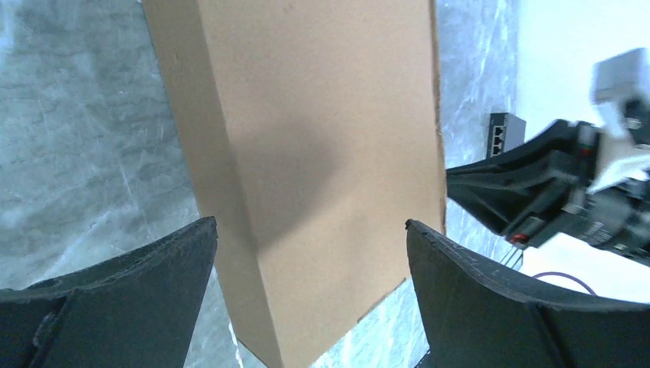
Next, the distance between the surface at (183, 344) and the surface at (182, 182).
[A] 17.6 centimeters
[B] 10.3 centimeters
B
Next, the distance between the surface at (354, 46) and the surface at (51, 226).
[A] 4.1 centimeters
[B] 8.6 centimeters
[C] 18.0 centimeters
C
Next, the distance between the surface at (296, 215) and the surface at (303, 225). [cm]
0.8 centimeters
